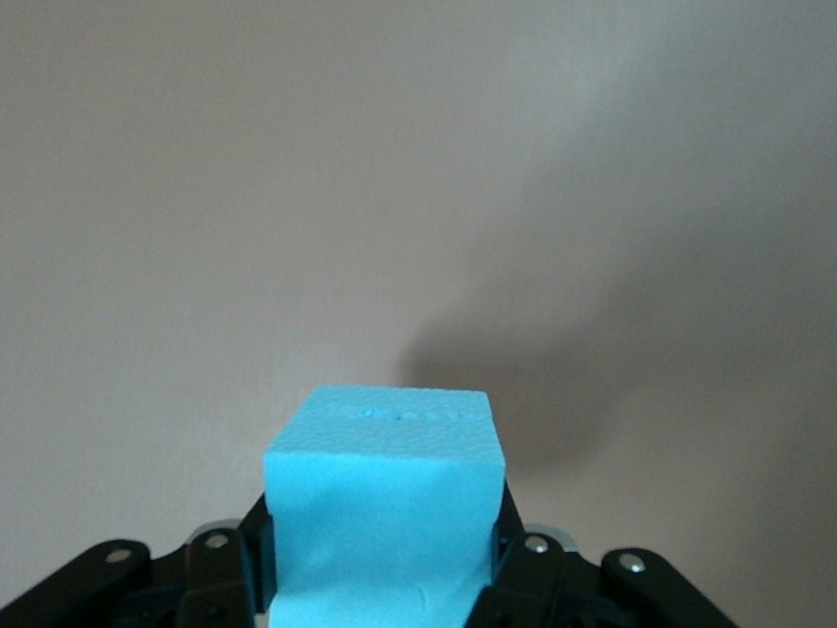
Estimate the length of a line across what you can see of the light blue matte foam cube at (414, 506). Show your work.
True span ≈ 5.8 cm
Edges: (268, 506), (498, 506)
Span in pixels = 498 − 268 = 230 px
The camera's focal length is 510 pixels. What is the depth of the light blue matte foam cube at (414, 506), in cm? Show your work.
Depth = focal length × true span ÷ span in pixels = 510 × 5.8 ÷ 230 = 12.9 cm
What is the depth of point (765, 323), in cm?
21.5
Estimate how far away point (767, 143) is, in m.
0.213
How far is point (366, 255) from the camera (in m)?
0.233
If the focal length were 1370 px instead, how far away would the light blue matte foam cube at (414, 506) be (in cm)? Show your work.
Depth = focal length × true span ÷ span in pixels = 1370 × 5.8 ÷ 230 = 34.5 cm
